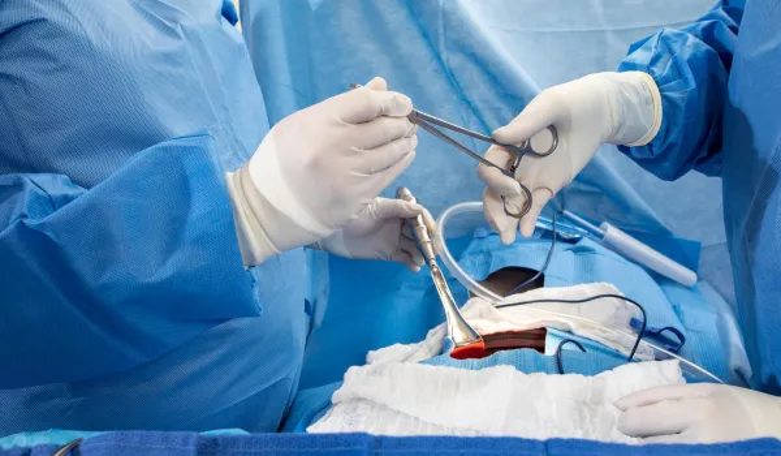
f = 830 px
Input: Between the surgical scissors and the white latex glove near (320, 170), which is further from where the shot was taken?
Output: The surgical scissors.
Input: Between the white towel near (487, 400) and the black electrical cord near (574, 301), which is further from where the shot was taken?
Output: The black electrical cord.
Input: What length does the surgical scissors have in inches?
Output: 8 in.
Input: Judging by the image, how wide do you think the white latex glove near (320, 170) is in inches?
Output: 4 in.
